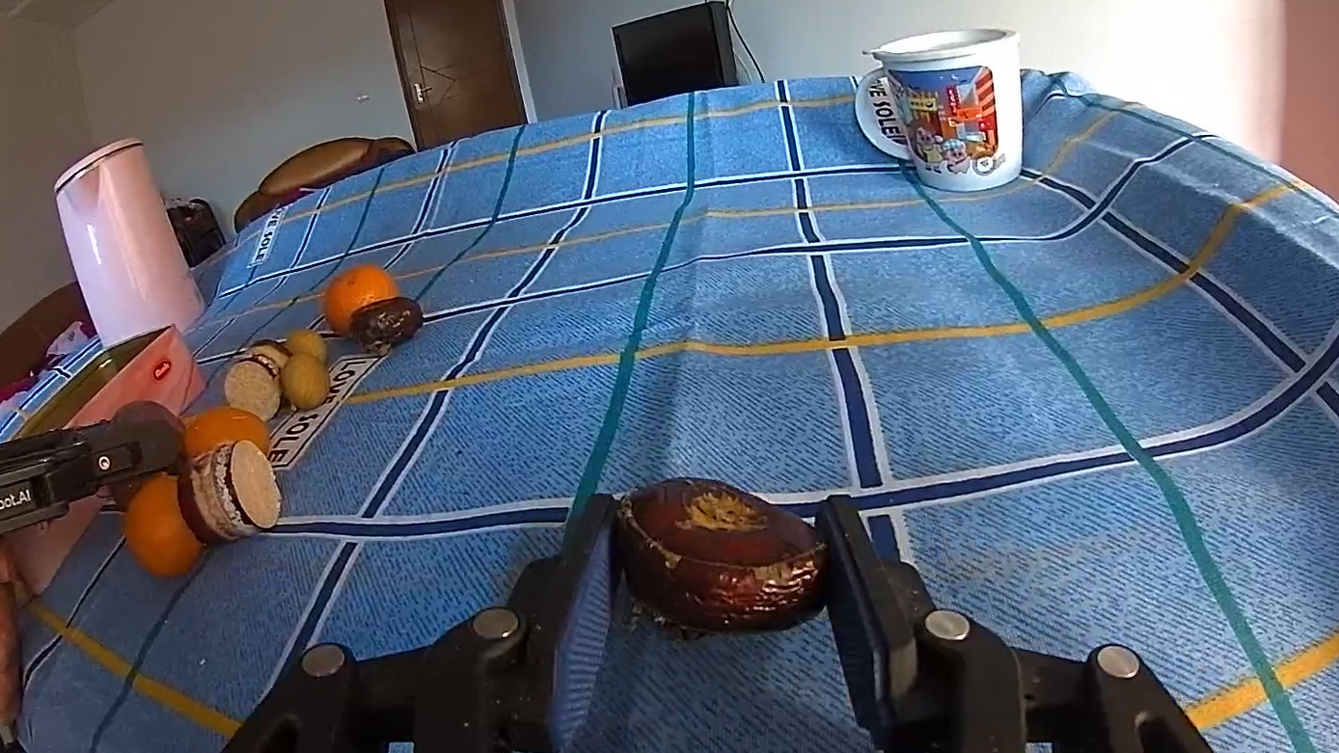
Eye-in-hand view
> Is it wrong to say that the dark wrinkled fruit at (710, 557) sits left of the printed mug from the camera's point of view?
no
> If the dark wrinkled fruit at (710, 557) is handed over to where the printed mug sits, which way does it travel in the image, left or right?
right
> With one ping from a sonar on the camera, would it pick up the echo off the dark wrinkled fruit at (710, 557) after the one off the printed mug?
no
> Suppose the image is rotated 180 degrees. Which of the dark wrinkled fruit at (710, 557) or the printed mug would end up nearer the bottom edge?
the printed mug
